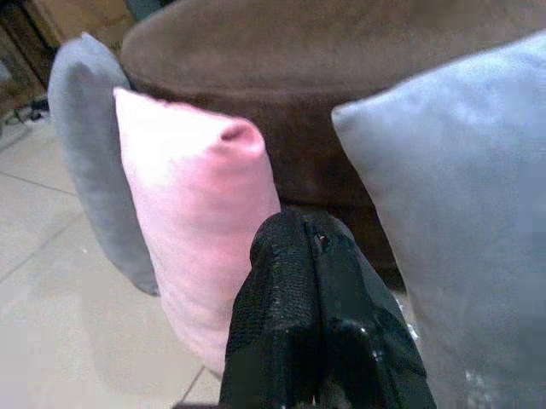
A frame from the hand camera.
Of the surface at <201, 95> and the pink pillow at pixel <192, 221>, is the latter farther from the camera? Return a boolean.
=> false
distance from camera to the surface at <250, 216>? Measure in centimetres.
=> I'd estimate 29.9 cm.
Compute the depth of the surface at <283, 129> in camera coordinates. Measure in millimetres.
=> 366 mm.
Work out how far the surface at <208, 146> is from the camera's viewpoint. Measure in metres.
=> 0.266 m.
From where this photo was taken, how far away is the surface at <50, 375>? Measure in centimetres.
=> Its depth is about 59.1 cm.
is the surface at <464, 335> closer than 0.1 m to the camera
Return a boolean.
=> false
